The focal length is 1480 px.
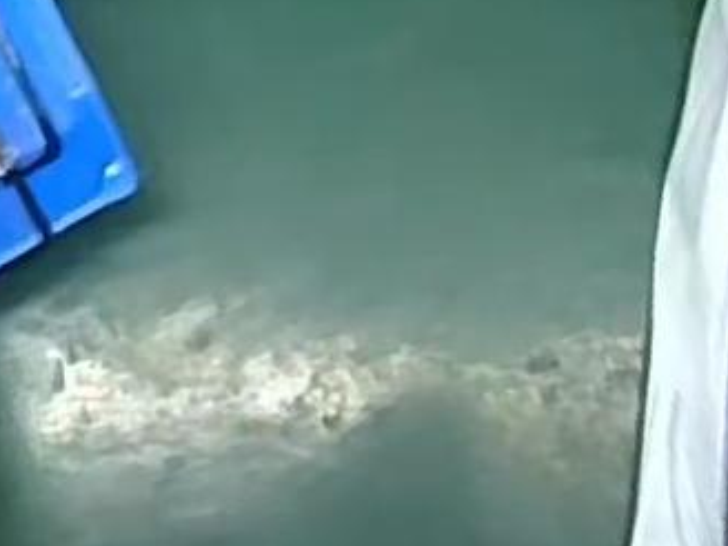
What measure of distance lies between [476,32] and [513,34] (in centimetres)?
1.0

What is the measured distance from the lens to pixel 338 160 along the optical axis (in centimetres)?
39.9

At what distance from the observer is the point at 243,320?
394mm

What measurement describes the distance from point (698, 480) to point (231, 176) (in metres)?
0.146

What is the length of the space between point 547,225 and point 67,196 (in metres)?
0.129

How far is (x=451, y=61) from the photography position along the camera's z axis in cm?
40.0

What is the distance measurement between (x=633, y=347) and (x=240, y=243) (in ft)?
0.354

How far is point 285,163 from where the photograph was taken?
399 mm

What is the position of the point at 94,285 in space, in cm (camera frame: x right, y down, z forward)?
(-7.2, 0.3, 39.4)

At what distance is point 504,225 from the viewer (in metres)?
0.398

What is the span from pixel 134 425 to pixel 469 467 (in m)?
0.089

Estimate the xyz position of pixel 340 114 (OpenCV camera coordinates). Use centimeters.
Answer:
(-0.6, -4.3, 40.0)

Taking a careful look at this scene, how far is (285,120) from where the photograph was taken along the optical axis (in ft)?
1.309

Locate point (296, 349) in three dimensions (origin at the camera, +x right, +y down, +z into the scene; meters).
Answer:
(-0.018, 0.020, 0.394)

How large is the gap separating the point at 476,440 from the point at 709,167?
93mm

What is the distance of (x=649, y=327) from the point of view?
394mm

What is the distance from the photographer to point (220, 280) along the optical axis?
1.299 feet

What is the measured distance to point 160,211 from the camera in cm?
39.7
